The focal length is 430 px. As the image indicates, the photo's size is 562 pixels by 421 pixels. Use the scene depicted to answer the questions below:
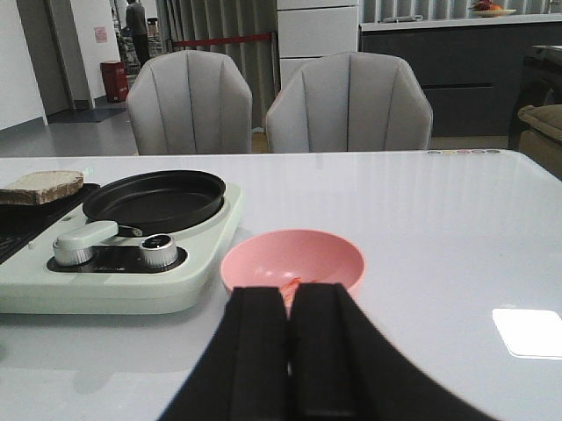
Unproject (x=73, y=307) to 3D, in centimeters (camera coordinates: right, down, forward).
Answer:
(-18.7, 9.8, 39.6)

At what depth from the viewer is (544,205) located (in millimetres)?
620

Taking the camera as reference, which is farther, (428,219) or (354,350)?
(428,219)

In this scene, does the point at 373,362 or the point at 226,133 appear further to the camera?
the point at 226,133

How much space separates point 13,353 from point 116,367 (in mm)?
102

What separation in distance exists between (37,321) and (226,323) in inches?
16.20

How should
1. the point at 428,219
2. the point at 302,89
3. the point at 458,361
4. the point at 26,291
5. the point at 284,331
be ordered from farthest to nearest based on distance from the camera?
the point at 302,89, the point at 428,219, the point at 26,291, the point at 458,361, the point at 284,331

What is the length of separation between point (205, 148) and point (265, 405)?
1821 mm

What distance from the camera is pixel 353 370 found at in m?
0.081

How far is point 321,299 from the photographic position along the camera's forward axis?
10.9 centimetres

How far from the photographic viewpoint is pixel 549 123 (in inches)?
55.78

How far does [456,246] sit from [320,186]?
26.5 cm

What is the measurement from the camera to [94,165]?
0.913 m

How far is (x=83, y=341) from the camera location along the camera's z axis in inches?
15.74

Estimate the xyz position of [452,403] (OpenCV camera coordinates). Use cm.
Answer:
(2.7, 3.2, 6.9)

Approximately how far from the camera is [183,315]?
0.425 meters

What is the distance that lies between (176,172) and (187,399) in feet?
1.783

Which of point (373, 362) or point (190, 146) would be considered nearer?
point (373, 362)

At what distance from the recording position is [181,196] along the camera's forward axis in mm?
571

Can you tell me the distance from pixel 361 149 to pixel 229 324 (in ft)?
4.203

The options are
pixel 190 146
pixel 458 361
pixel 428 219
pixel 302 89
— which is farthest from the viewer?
pixel 190 146

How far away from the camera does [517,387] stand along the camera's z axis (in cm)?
32.6

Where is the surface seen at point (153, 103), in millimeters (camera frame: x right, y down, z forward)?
(-500, -385, 1732)
